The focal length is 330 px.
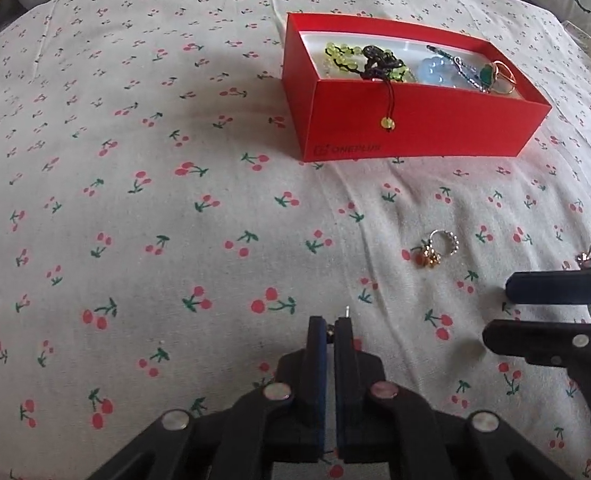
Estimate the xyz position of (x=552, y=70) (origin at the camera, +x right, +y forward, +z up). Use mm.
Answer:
(372, 324, 258)

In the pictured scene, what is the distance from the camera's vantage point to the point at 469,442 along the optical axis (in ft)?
0.18

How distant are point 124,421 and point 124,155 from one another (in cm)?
14.4

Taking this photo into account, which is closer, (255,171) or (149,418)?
(149,418)

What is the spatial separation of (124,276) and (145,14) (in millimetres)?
318

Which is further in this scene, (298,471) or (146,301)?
(146,301)

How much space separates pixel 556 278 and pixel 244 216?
0.16 meters

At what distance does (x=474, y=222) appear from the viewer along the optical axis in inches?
6.65

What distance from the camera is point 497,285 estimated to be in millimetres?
150

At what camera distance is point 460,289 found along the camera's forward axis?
14.8cm

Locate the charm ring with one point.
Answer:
[436, 249]

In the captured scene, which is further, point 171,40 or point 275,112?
point 171,40

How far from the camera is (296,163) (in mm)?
180

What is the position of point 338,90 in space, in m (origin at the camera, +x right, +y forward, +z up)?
(0.020, 0.146, 0.072)

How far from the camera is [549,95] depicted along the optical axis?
270 millimetres

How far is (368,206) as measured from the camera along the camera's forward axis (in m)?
0.17

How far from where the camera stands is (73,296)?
0.13 metres

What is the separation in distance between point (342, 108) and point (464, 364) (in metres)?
0.14

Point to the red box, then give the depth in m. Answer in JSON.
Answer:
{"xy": [422, 124], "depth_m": 0.172}
